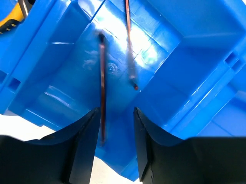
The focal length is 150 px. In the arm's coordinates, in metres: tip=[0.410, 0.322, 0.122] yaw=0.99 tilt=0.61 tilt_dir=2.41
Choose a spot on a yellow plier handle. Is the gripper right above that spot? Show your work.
Yellow plier handle: at (11, 21)
Where the gripper would land: (112, 86)
Offset right in the image ≈ -0.127 m
Offset up in the image ≈ 0.093 m
Image right, in the arm's axes = (cos(yaw), sin(yaw)) = (cos(0.99), sin(0.99)) = (0.549, 0.836)
Image up, in the arm's axes = (-sin(yaw), cos(yaw)) = (-0.836, 0.549)
Move = offset right × image right + offset up × image up = -0.127 × (0.549, 0.836) + 0.093 × (-0.836, 0.549) = (-0.147, -0.055) m
Target = tip + move = (0.410, 0.322) + (-0.147, -0.055) = (0.263, 0.267) m
Length of the move = √((-0.147)² + (-0.055)²) = 0.157 m
Lined up (within 0.02 m)? 0.157 ≥ 0.02, so no
